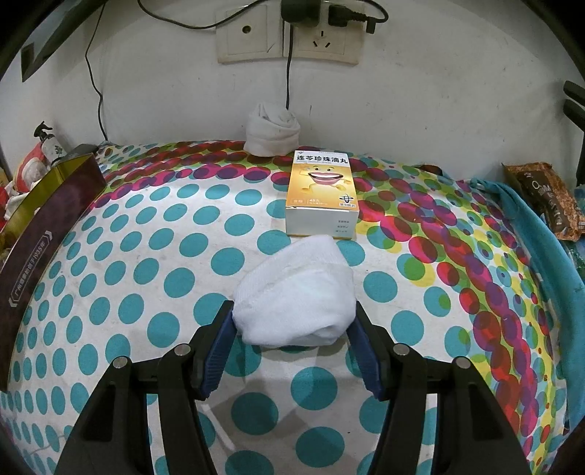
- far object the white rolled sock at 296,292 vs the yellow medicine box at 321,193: yellow medicine box
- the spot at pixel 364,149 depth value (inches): 10.3
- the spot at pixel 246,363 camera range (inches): 4.3
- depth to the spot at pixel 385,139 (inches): 9.6
